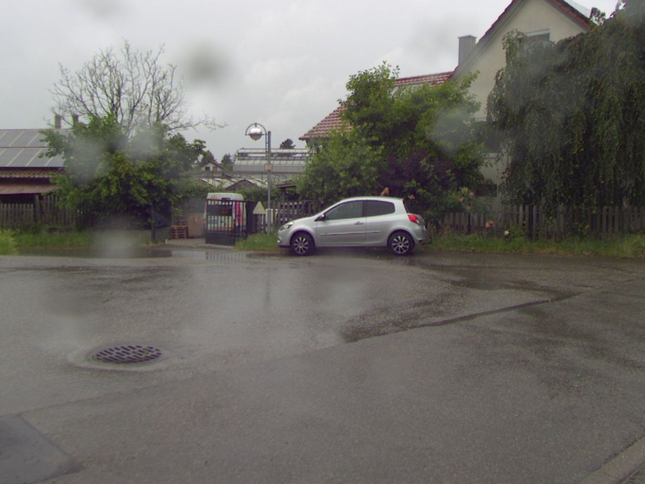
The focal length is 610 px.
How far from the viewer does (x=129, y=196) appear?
63.8 feet

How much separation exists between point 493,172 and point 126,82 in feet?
55.2

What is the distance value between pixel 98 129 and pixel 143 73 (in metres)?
11.3

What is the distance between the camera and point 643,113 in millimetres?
15676

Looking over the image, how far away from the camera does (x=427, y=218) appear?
1815 cm

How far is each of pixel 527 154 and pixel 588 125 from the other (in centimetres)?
201

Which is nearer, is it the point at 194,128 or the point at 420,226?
the point at 420,226

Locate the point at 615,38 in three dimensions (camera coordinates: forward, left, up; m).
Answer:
(16.26, -7.64, 5.14)

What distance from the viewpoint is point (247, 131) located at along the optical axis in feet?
60.3

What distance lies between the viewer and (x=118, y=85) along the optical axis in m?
27.1

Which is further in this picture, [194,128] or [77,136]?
[194,128]

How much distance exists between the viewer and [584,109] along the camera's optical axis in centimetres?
1654

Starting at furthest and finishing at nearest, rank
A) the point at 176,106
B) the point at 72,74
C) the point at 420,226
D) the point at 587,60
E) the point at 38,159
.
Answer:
the point at 176,106 → the point at 72,74 → the point at 38,159 → the point at 587,60 → the point at 420,226

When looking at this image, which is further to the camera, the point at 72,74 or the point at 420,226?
the point at 72,74

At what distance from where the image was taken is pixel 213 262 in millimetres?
13514

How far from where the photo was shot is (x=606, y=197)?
724 inches

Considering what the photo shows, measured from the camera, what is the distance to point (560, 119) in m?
16.6

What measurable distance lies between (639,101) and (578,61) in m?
2.05

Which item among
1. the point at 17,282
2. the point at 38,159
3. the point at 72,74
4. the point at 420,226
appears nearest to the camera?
the point at 17,282

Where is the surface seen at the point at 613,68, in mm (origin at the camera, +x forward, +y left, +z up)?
(16070, -7445, 4318)

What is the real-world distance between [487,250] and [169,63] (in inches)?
843

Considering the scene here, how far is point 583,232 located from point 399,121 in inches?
248

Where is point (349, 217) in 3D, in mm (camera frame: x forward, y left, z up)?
(15868, -676, 628)
